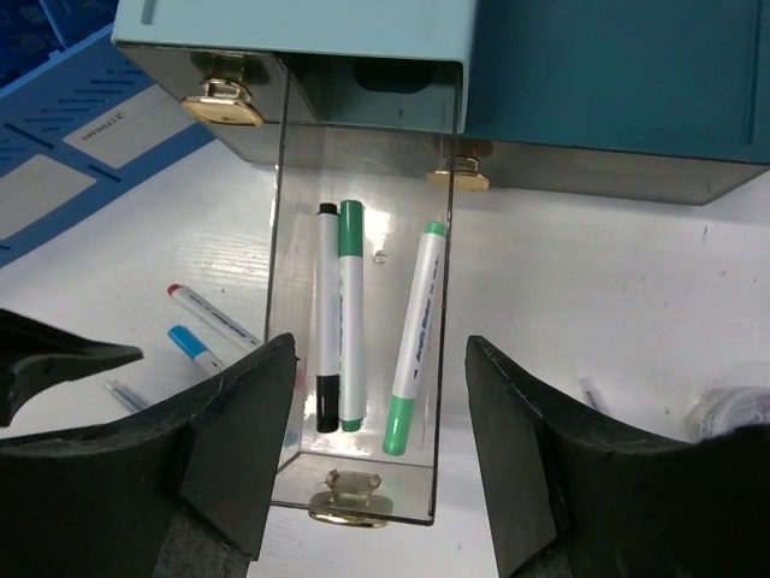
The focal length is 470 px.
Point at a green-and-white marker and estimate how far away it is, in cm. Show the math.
Location: (426, 282)
Endpoints: (395, 454), (438, 223)
Size in pixels = √((438 - 395)² + (454 - 223)²) = 235 px
Physical size ≈ 12.1 cm
Depth = focal length · physical size / size in pixels = 470 · 12.1 / 235 = 24.2 cm
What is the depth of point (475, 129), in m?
0.264
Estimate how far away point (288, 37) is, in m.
0.205
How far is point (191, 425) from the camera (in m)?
0.078
